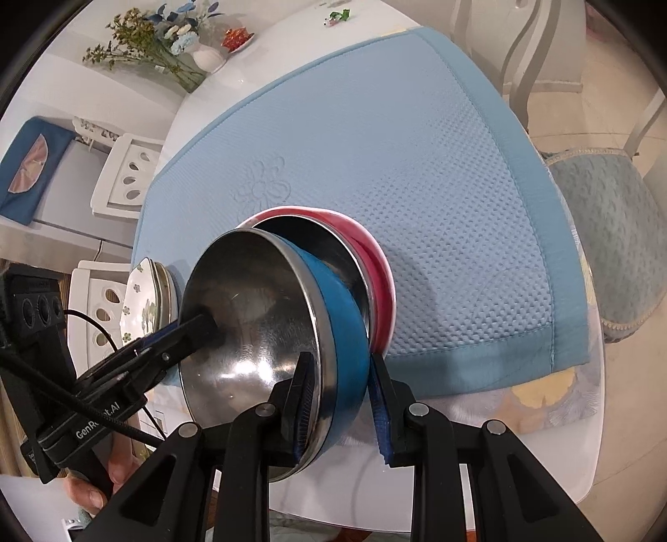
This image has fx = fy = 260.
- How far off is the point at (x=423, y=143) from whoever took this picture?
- It's about 19.1 centimeters away.
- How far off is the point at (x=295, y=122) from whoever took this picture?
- It's about 27.1 centimeters away.
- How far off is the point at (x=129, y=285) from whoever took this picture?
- It's about 35.7 centimeters away.
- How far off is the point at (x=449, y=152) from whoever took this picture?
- It's about 17.9 centimeters away.
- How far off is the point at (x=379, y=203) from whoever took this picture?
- It's about 20.4 centimeters away.
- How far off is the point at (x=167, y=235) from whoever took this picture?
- It's about 38.5 centimeters away.
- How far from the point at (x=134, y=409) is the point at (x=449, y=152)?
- About 28.1 centimeters, straight-line.
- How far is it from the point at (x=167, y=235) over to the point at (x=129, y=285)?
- Somewhere around 11.9 centimeters.
